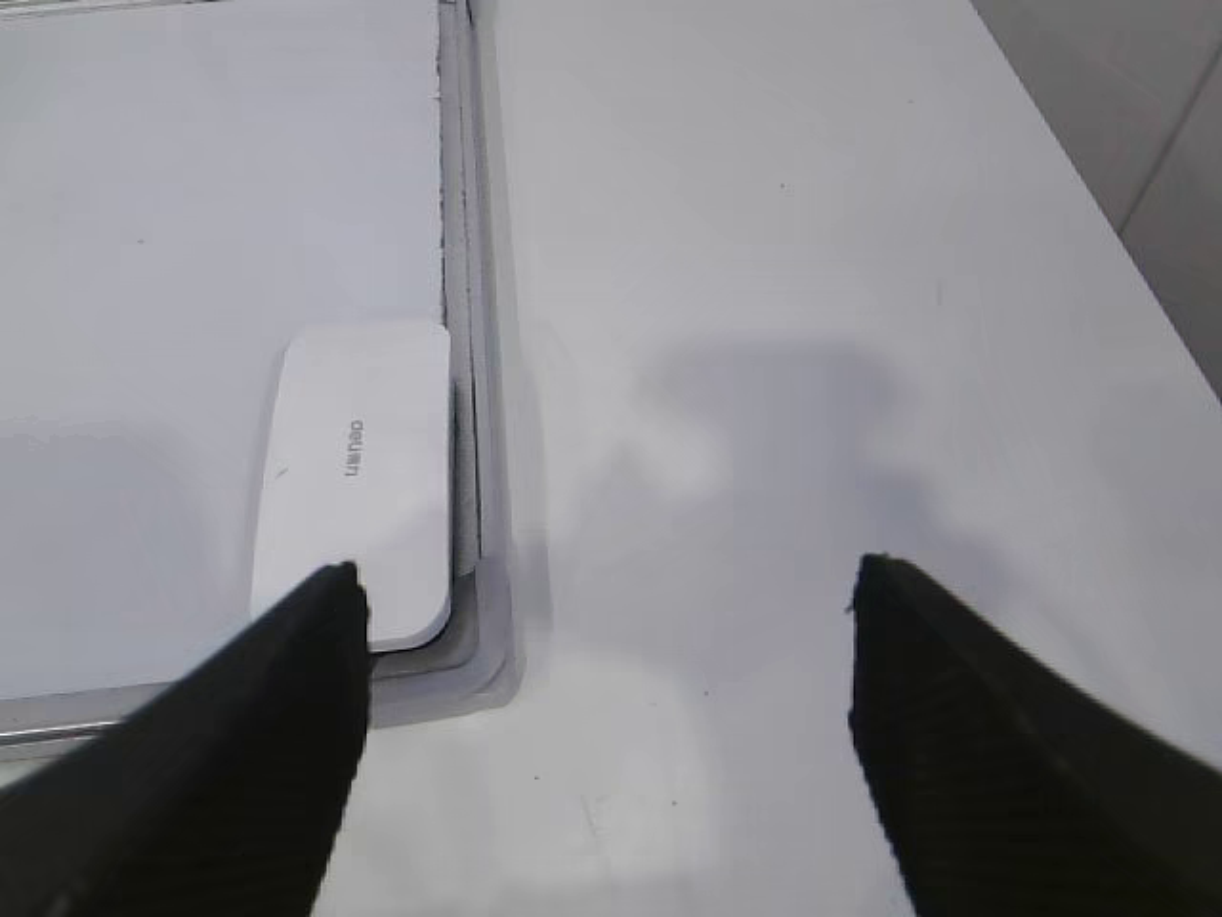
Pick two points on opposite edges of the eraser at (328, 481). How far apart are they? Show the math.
Actual span ≈ 5.8 cm
Opposite edges: (263, 478), (451, 489)
Span in pixels = sqrt((451 - 263)^2 + (489 - 478)^2) = 188 px
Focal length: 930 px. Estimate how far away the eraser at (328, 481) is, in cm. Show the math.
Depth = focal length * actual span / span in pixels = 930 * 5.8 / 188 = 28.7 cm
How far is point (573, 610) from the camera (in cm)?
31.6
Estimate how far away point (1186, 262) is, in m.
0.583
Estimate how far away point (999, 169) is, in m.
0.453
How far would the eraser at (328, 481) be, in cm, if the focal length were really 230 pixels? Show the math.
Depth = focal length * actual span / span in pixels = 230 * 5.8 / 188 = 7.1 cm
